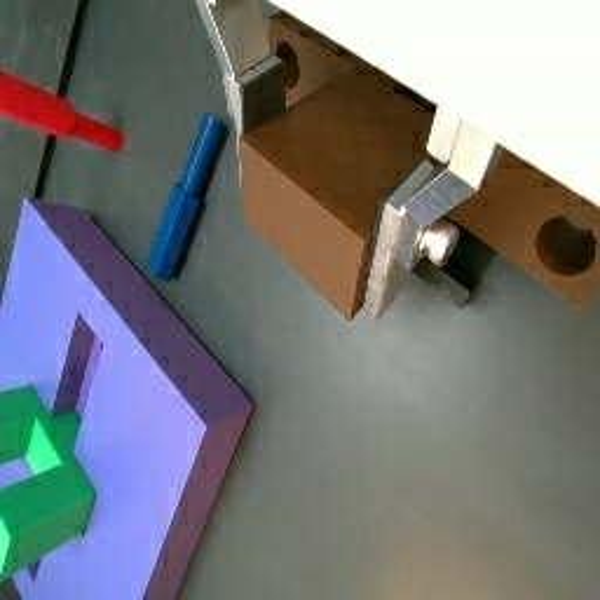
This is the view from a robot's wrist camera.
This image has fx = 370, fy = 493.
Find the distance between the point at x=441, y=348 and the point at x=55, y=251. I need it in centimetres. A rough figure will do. Somewhere around 29 centimetres.
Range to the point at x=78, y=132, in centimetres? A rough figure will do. 29 centimetres, roughly.
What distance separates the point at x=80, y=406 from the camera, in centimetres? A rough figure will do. That's 31 centimetres.
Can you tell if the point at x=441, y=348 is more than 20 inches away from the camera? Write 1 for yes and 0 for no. 0
